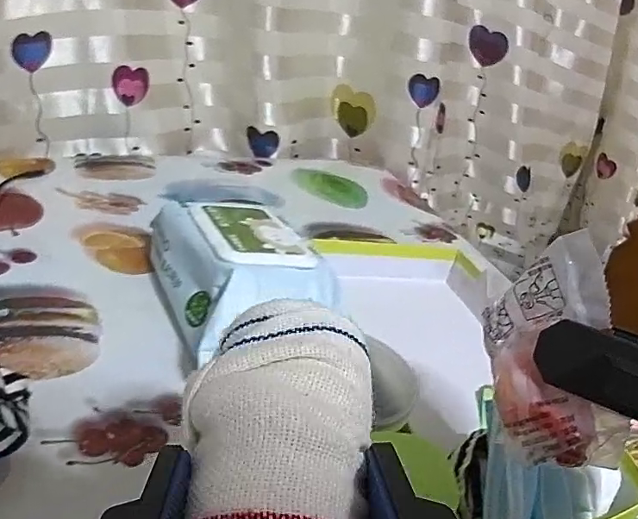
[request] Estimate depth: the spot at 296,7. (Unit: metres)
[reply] About 0.602 metres.
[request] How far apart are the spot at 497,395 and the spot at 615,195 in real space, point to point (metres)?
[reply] The distance is about 0.929 metres.
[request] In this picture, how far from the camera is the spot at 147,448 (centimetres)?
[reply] That's 25.2 centimetres.
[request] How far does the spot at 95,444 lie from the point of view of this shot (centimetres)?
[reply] That's 24.4 centimetres.
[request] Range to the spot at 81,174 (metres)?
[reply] The spot at 81,174 sits about 0.517 metres away.
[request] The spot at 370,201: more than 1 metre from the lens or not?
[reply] nope
